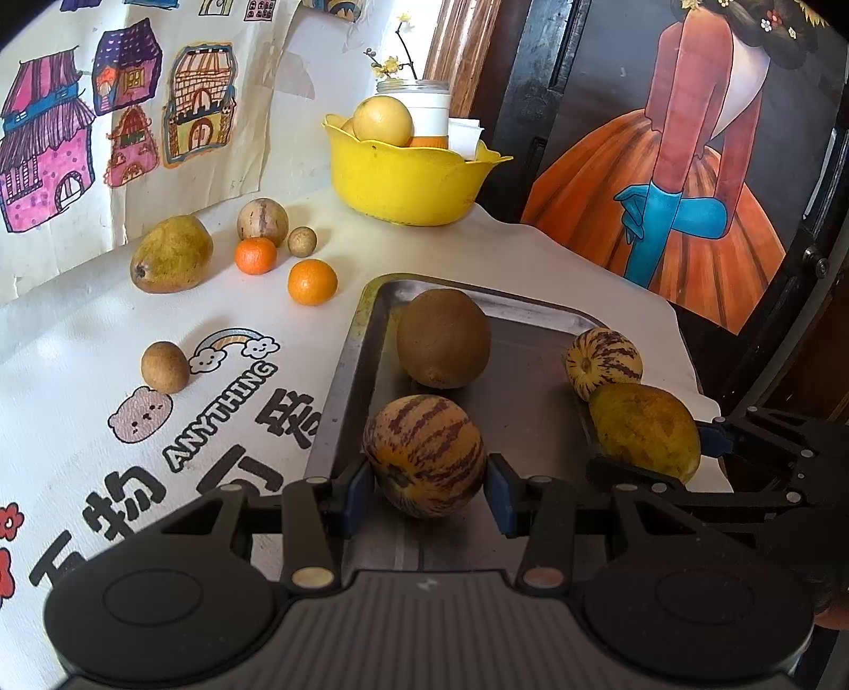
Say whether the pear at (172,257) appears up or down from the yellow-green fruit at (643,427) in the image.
up
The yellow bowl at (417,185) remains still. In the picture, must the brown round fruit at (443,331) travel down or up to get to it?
up
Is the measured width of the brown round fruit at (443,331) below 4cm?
no
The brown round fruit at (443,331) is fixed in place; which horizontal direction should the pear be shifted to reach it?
right
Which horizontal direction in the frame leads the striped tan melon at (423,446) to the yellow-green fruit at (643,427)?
right
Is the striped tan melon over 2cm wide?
yes
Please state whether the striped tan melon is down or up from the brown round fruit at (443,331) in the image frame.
down
